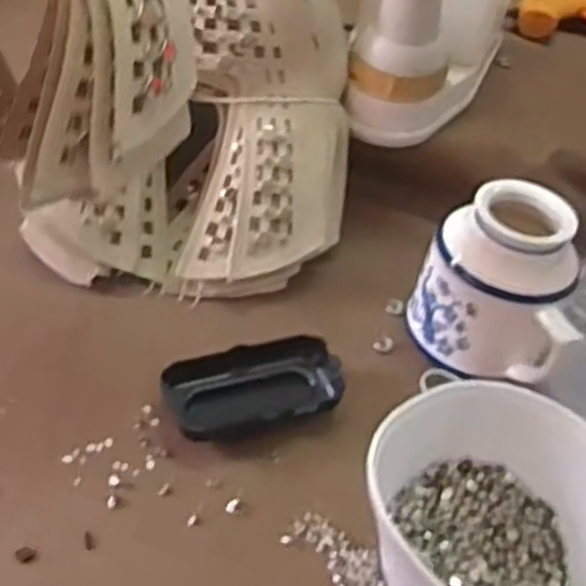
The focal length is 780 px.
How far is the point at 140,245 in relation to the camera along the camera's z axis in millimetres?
558

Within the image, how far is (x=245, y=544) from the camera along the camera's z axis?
0.452 m

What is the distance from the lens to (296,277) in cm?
59.6

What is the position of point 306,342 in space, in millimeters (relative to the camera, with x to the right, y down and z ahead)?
(6, 30, 526)

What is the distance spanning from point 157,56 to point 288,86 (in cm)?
20.2

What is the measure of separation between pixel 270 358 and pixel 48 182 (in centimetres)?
20.7

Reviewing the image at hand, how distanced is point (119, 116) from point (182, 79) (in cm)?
4.7

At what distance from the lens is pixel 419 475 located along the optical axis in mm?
471

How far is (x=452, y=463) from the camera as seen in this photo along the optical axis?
476 millimetres

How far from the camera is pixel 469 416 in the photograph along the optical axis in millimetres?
460

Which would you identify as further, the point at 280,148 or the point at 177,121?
the point at 280,148

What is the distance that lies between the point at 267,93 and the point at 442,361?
21.8 cm

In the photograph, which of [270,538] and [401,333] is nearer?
[270,538]

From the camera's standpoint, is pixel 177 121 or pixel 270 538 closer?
pixel 177 121

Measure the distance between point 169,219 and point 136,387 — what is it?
0.147 meters

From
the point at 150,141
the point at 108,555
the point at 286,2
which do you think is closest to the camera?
the point at 150,141

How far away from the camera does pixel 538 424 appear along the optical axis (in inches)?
17.83

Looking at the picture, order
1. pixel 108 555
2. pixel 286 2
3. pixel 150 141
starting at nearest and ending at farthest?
pixel 150 141
pixel 108 555
pixel 286 2

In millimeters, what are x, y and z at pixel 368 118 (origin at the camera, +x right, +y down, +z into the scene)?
(53, -128, 572)

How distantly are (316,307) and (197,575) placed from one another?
21.4 cm

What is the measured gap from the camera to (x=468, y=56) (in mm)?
590

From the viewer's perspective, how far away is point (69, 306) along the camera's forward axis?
540 mm

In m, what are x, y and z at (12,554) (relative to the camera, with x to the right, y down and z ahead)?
(-0.153, 0.141, 0.422)
